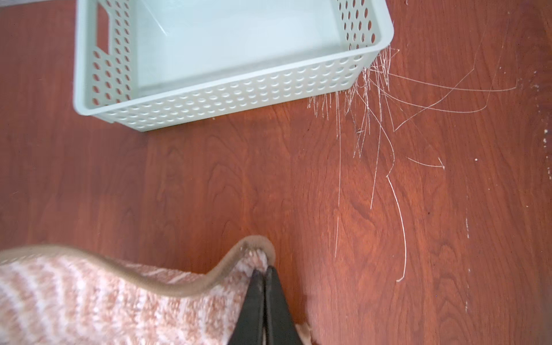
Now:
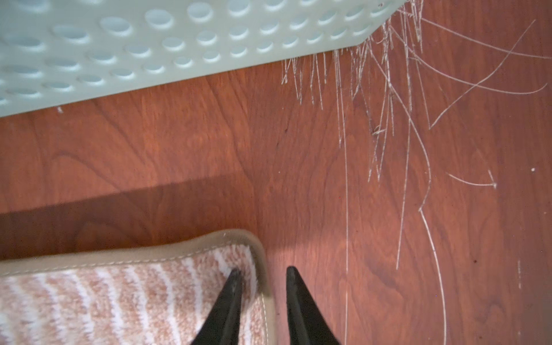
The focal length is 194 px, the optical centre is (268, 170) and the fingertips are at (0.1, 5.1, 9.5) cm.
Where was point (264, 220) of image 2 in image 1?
[294, 171]
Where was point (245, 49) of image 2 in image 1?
[289, 93]
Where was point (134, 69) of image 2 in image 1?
[246, 102]
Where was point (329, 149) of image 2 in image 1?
[331, 139]
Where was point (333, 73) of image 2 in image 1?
[335, 103]
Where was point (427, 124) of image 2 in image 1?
[392, 129]
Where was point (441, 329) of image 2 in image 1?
[402, 252]
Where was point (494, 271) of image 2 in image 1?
[444, 222]
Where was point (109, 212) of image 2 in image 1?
[227, 161]
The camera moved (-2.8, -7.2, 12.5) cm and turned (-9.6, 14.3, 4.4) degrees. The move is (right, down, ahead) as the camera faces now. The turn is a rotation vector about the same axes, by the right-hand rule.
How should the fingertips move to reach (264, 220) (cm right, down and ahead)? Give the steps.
Match in image 1: (294, 171)
Lens distortion: small
Without the rotation = (294, 171) rotated by (9.6, -14.3, -4.4) degrees = (244, 138)
Shift in y = 138 - 220 = -82 px
Pixels from centre = 138 - 170 = -32 px
Depth = (focal length * move down - pixels from centre * move ahead) / shift = (194 * (-7.2) - (-32) * 12.5) / (-82) = (-1396.8 - (-400)) / (-82) = -996.8 / (-82) = 12.2 cm
Right of the camera: about -0.2 cm
Down from the camera: about 3.0 cm
Offset = (right, down, depth) - fingertips = (-0.2, 3.0, 12.2) - (0.1, 5.1, 9.5) = (-0.3, -2.1, 2.7) cm
Would closing now pinch that exact spot? no
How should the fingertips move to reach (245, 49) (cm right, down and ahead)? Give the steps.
Match in image 1: (289, 93)
Lens distortion: small, but non-square pixels can throw off triangulation
Estimated depth: about 10.6 cm
Right of the camera: about -1.3 cm
Down from the camera: about -6.2 cm
Offset = (right, down, depth) - fingertips = (-1.3, -6.2, 10.6) - (0.1, 5.1, 9.5) = (-1.4, -11.3, 1.1) cm
Would closing now pinch that exact spot? no
